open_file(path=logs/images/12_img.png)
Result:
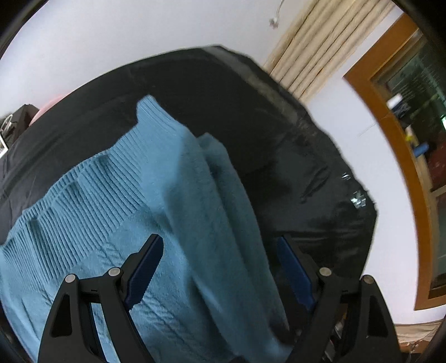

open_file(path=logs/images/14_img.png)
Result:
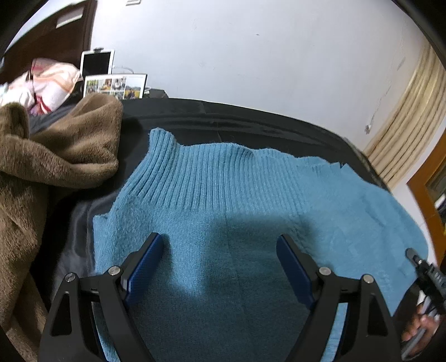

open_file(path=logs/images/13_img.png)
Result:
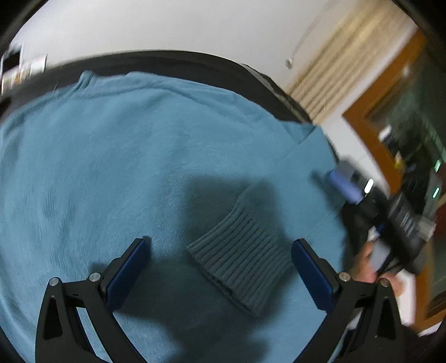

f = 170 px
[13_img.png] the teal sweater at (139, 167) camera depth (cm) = 13.7
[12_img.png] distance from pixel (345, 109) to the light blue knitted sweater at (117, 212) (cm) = 109.4
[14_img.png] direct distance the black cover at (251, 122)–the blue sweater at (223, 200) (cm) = 21.8
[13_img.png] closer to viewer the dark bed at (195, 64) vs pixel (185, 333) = pixel (185, 333)
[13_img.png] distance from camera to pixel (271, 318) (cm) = 11.2
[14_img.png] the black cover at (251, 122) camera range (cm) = 30.2
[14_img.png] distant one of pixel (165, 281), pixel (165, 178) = pixel (165, 178)
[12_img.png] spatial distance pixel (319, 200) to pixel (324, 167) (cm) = 8.7
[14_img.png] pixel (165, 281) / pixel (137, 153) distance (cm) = 14.9
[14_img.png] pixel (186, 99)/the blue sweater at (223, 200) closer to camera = blue sweater at (223, 200)
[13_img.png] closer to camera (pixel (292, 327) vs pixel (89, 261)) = pixel (89, 261)
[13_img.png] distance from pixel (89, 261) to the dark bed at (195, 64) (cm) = 42.1
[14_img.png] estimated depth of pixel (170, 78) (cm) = 70.4
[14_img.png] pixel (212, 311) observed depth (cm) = 8.7
